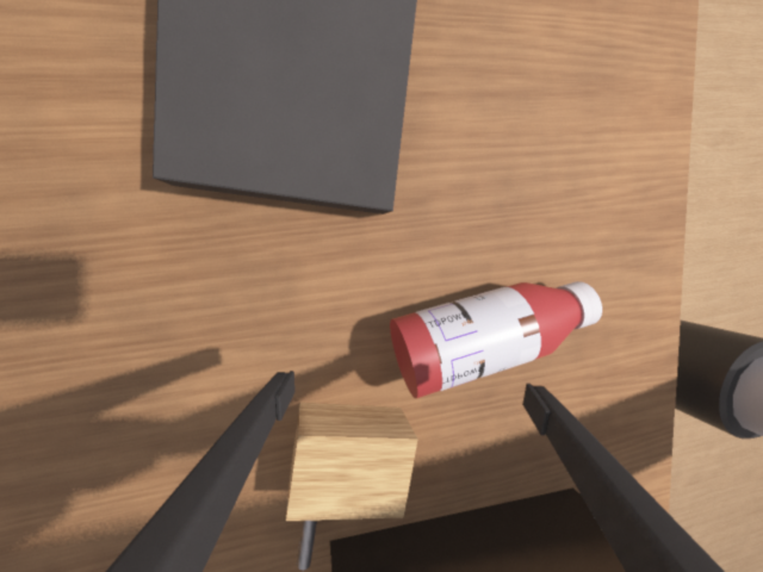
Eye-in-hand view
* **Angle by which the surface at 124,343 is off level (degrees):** 0
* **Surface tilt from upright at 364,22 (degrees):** 90
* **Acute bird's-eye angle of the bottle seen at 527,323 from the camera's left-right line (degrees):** 13
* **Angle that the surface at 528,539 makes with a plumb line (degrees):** 0
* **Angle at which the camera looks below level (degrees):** 75
